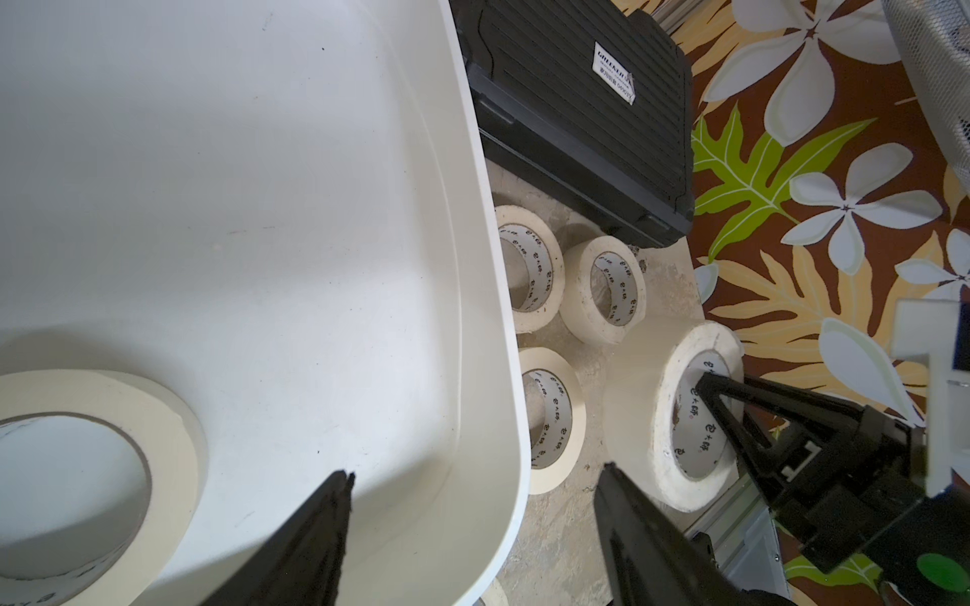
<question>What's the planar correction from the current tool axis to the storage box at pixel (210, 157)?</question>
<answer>0.186 metres left, 0.063 metres up</answer>
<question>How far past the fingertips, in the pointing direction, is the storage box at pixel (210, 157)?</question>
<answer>0.187 metres</answer>
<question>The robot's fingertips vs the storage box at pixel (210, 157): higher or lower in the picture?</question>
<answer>lower</answer>
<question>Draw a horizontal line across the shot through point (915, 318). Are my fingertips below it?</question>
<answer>yes</answer>
